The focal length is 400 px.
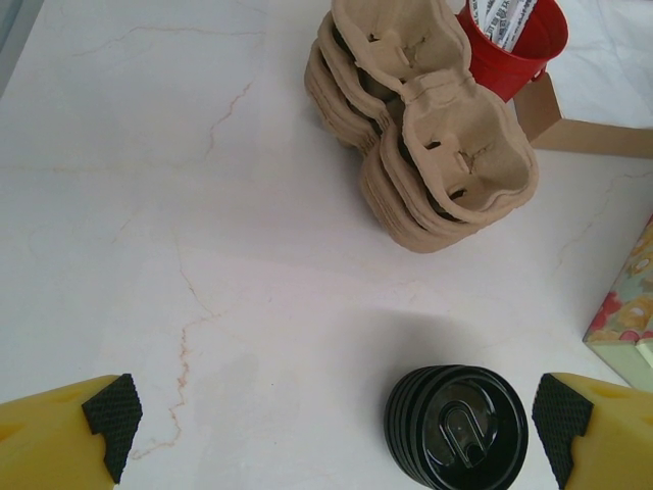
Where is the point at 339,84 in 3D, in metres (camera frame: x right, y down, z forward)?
(0.010, -0.126, 0.314)

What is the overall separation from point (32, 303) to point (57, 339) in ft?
0.114

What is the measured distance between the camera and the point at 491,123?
0.320 meters

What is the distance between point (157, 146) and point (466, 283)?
315 millimetres

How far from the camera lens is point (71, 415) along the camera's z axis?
0.073m

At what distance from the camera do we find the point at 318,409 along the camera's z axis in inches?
12.74

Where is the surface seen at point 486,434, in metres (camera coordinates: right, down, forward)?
(0.120, 0.143, 0.301)

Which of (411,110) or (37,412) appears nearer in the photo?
(37,412)

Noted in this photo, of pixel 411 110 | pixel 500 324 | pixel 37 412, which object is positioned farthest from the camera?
pixel 500 324

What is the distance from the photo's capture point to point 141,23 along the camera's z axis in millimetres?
398

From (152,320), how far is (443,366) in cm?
23.0

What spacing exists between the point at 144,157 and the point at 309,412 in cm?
26.3

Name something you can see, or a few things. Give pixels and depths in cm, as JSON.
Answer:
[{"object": "table", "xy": [153, 203], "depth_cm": 34.7}]

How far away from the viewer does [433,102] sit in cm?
29.8

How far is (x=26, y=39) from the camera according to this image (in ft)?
1.229

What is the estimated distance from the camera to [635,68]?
46.3 centimetres

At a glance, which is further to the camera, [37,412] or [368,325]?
[368,325]

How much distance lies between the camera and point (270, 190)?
37.2 cm
